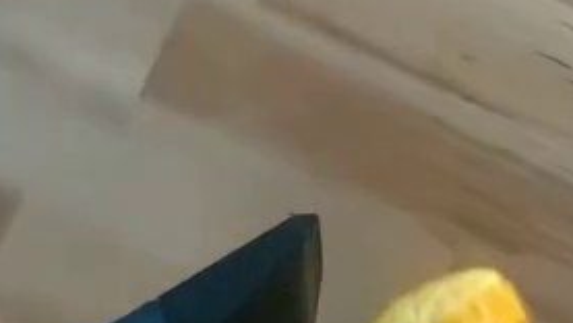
i need the depth for the spot at pixel (x=178, y=183)
A: 4.8 inches B: 9.0 inches C: 2.6 inches D: 1.4 inches
Answer:
B
How far off is the spot at pixel (x=178, y=183) from the spot at pixel (x=356, y=145)?
A: 13.3 inches B: 2.3 inches C: 4.1 inches D: 7.4 inches
Answer:
B
Find the depth of the spot at pixel (x=174, y=214).
A: 14.5 inches B: 9.0 inches C: 5.6 inches
Answer:
B
